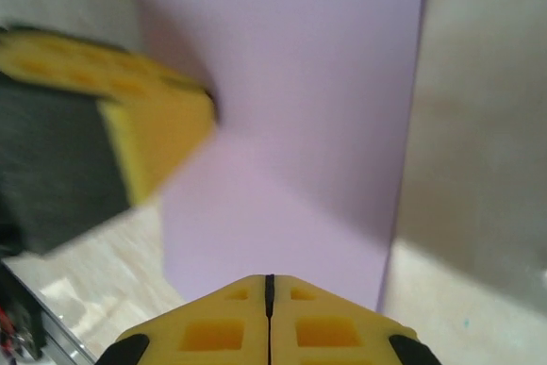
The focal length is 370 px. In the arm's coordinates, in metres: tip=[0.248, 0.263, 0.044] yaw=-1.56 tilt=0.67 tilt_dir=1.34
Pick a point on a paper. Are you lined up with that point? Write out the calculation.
Paper: pixel (306, 114)
Spot straight below the gripper: (332, 241)
Offset right in the image: about -0.011 m
Offset up in the image: about 0.040 m
Image right, in the arm's axes = (cos(yaw), sin(yaw)) = (cos(-1.56), sin(-1.56)) = (0.011, -1.000)
Image up, in the arm's axes = (-sin(yaw), cos(yaw)) = (1.000, 0.011)
Move = offset right * image right + offset up * image up = -0.011 * (0.011, -1.000) + 0.040 * (1.000, 0.011) = (0.040, 0.011) m
Target = tip + move = (0.248, 0.263) + (0.040, 0.011) = (0.288, 0.274) m
Distance to move = sqrt(0.040^2 + 0.011^2) = 0.041 m
Lined up (within 0.02 m)? 0.041 >= 0.02, so no
